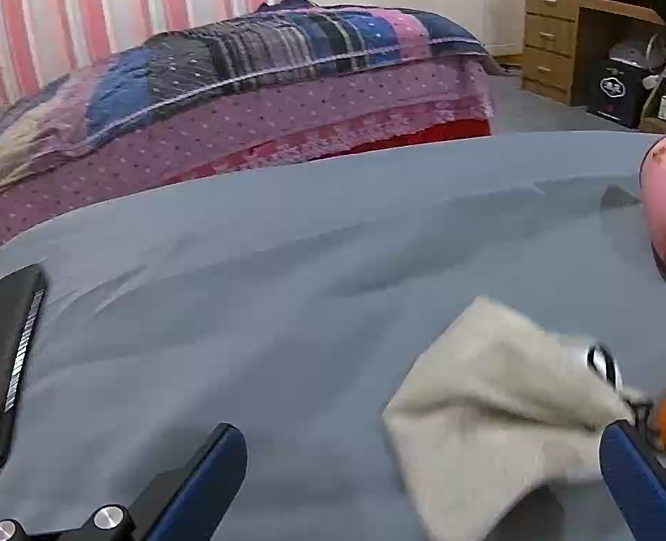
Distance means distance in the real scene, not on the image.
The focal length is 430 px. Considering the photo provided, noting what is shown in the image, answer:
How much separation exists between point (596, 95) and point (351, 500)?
2.288 meters

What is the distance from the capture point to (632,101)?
1585 mm

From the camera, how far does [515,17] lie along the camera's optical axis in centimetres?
244.6

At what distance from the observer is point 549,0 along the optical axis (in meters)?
1.730

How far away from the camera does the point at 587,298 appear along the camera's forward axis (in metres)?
0.181

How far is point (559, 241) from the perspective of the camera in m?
0.215

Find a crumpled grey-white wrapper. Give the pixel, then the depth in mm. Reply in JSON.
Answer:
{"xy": [491, 413], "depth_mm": 130}

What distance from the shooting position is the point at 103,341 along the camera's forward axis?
0.689 feet

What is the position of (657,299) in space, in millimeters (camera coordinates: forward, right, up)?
(172, 159, -12)

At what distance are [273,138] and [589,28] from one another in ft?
5.800

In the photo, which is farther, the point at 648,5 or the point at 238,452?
the point at 648,5

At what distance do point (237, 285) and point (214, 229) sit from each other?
63 mm

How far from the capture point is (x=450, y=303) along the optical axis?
0.192 metres

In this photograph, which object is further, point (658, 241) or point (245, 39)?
point (245, 39)

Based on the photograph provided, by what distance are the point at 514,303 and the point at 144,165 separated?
91.3 cm

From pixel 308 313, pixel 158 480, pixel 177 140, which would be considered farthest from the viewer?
pixel 177 140

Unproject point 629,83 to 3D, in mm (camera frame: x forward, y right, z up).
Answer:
(1573, 1333, 936)

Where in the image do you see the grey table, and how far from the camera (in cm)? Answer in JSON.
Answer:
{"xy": [279, 308], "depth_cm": 20.3}

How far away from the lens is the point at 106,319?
22.3 centimetres
